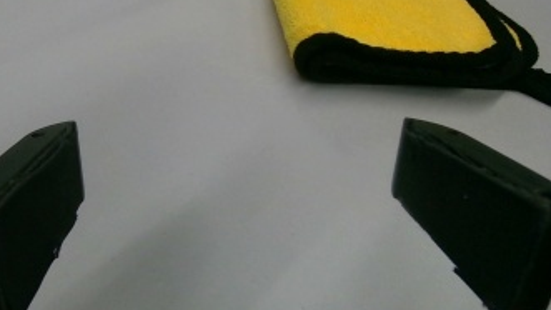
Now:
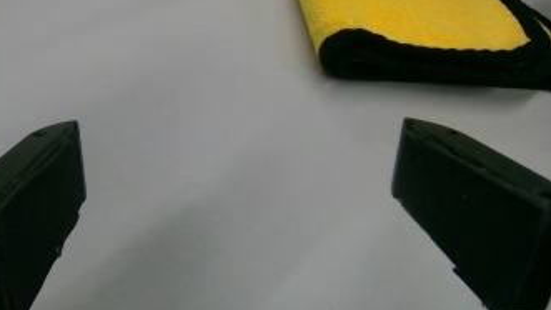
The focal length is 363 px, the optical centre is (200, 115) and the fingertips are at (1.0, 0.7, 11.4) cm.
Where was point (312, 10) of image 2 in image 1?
[287, 15]
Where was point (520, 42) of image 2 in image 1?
[487, 44]
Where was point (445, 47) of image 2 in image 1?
[416, 50]
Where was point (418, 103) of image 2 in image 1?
[391, 105]
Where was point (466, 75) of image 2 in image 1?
[437, 77]
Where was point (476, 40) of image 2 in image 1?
[446, 43]
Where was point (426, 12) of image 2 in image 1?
[398, 16]
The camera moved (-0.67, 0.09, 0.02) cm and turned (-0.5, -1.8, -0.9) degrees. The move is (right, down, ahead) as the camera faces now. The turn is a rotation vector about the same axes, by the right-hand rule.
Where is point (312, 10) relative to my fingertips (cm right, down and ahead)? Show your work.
Match in image 1: (287, 15)
Lens distortion: small
Without the rotation = (287, 15) rotated by (0.5, 1.8, 0.9) degrees = (301, 12)
Parallax in x = 301 - 312 = -11 px
Pixels from centre = 301 - 200 = 101 px
Depth = (focal length * move right - pixels from centre * move ahead) / parallax = (363 * (-0.67) - 101 * 0.02) / (-11) = (-243.21 - 2.02) / (-11) = -245.23 / (-11) = 22.3 cm
Right of the camera = (x - centre x) * depth / focal length = (312 - 200) * 22.3 / 363 = 6.9 cm
Down from the camera = (y - centre y) * depth / focal length = (10 - 115) * 22.3 / 363 = -6.5 cm
From the fingertips = (right, down, depth) - fingertips = (6.9, -6.5, 22.3) - (1.0, 0.7, 11.4) = (5.9, -7.2, 10.9) cm
Between the fingers? no
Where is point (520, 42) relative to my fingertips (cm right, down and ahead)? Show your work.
Match in image 1: (487, 44)
Lens distortion: small
Without the rotation = (487, 44) rotated by (0.5, 1.8, 0.9) degrees = (508, 44)
Parallax in x = 508 - 520 = -12 px
Pixels from centre = 508 - 200 = 308 px
Depth = (focal length * move right - pixels from centre * move ahead) / parallax = (363 * (-0.67) - 308 * 0.02) / (-12) = (-243.21 - 6.16) / (-12) = -249.37 / (-12) = 20.8 cm
Right of the camera: about 18.6 cm
Down from the camera: about -4.2 cm
From the fingertips = (right, down, depth) - fingertips = (18.6, -4.2, 20.8) - (1.0, 0.7, 11.4) = (17.6, -4.9, 9.4) cm
Between the fingers? no
